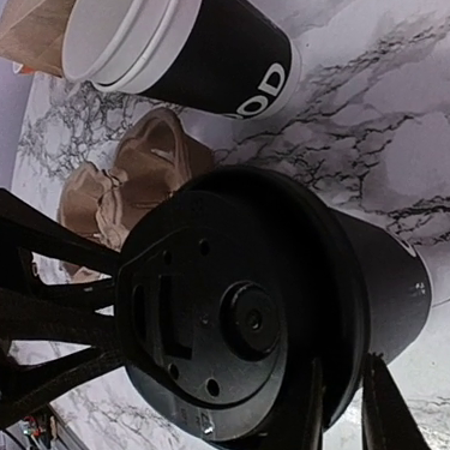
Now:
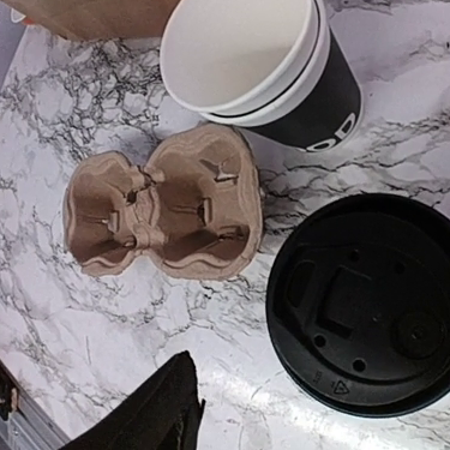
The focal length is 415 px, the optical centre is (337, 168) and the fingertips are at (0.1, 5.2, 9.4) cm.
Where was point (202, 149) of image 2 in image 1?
[146, 138]
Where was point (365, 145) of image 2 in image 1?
[306, 99]
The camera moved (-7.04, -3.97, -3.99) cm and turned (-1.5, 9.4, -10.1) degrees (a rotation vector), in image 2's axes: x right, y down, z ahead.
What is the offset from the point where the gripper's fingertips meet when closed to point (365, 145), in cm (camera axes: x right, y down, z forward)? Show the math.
Same point in image 1: (306, 99)
Lens distortion: small
Corrected for the turn = (306, 99) rotated by (1.5, -9.4, 10.1) degrees = (250, 75)
Parallax in x = 250 - 365 = -115 px
Pixels from centre = 250 - 337 = -87 px
Depth = (focal length * move right - pixels from centre * move ahead) / parallax = (415 * (-7.04) - (-87) * (-3.99)) / (-115) = (-2921.6 - 347.13) / (-115) = -3268.73 / (-115) = 28.4 cm
Right of the camera = (x - centre x) * depth / focal length = (365 - 337) * 28.4 / 415 = 1.9 cm
Down from the camera = (y - centre y) * depth / focal length = (145 - 168) * 28.4 / 415 = -1.6 cm
From the fingertips = (right, down, depth) - fingertips = (1.9, -1.6, 28.4) - (0.1, 5.2, 9.4) = (1.8, -6.8, 19.0) cm
Would closing now pinch that exact spot? no
